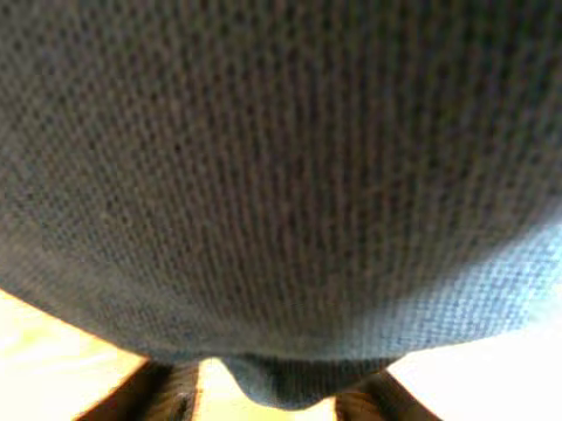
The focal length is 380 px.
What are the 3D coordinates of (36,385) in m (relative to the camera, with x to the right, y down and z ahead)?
(-0.122, 0.087, 0.183)

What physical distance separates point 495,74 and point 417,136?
0.012 m

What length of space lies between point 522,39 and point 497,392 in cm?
21.2

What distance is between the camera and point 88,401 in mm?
194

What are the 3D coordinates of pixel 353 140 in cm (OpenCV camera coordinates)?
(1.0, -1.0, 5.4)

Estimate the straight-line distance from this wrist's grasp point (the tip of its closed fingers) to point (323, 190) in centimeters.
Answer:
5.4

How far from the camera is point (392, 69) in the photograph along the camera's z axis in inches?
1.96

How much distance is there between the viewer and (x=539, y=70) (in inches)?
1.96

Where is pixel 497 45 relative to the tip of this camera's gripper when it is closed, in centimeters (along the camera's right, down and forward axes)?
(3.1, -5.5, -4.6)

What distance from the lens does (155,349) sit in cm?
7.6

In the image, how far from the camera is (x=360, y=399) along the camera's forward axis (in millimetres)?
68

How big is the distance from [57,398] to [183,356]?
0.541ft

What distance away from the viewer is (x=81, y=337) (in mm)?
163

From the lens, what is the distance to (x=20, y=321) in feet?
0.508

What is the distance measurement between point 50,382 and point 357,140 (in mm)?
203

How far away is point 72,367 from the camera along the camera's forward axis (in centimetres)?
17.6

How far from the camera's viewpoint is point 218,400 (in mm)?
198

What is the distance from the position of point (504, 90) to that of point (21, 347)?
20.1cm

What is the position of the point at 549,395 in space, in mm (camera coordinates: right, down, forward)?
(145, 100, 207)
